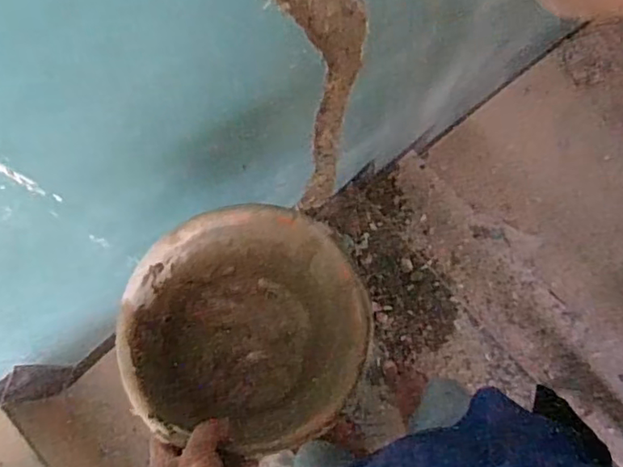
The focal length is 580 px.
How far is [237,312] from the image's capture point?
734mm

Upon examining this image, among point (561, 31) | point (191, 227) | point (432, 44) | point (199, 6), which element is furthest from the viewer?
point (561, 31)

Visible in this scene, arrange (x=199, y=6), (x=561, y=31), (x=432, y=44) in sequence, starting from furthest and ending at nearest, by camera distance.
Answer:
(x=561, y=31)
(x=432, y=44)
(x=199, y=6)

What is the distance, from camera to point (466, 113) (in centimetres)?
189.6

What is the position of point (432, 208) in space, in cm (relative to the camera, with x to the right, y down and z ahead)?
(37.3, -7.8, 175.9)

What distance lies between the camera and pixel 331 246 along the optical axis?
24.76 inches

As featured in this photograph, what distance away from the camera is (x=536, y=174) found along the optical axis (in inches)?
78.34

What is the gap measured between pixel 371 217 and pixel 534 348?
64.3 cm

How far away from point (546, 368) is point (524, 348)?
0.263ft

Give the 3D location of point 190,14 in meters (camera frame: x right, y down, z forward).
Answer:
(-0.105, -0.190, 0.497)

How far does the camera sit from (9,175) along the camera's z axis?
0.498 metres

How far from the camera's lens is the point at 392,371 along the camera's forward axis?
1.269 m

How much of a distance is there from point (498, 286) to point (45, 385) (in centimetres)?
124.9

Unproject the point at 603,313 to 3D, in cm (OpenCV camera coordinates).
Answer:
(99.0, 27.3, 193.5)

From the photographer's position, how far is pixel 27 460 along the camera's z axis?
88.8 centimetres

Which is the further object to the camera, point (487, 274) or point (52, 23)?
point (487, 274)

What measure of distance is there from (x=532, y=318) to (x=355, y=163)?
0.745 meters

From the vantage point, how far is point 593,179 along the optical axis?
1959mm

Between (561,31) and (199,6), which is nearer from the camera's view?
(199,6)

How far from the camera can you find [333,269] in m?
0.636

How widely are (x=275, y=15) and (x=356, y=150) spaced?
0.720 metres

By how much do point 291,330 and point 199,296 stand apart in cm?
12.3

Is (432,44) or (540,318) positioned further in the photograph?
(540,318)
